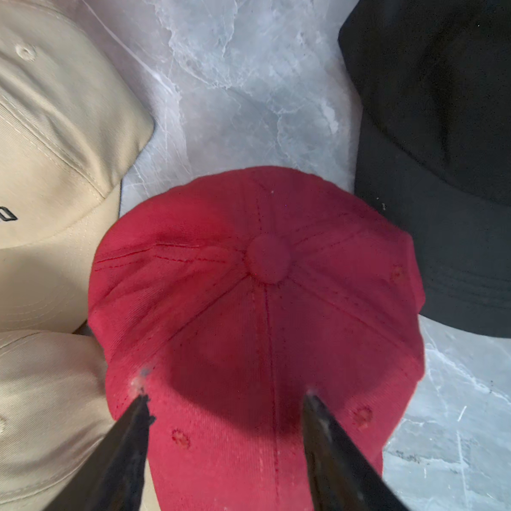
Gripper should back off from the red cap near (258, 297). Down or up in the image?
down
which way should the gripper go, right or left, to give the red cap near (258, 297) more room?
left
